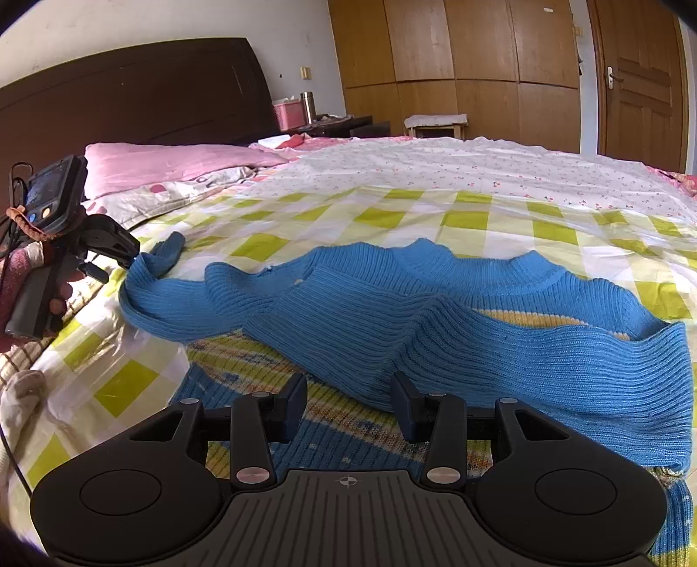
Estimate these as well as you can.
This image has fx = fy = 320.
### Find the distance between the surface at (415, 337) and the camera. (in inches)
Roughly 7.5 in from the viewpoint.

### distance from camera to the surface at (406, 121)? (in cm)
Around 175.3 cm.

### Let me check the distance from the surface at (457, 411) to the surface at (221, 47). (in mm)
Estimated: 1620 mm.

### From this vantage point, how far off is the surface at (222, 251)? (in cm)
The surface at (222, 251) sits about 38.0 cm away.

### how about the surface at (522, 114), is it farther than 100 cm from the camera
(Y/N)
Y.

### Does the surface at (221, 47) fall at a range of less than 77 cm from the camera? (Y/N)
N.

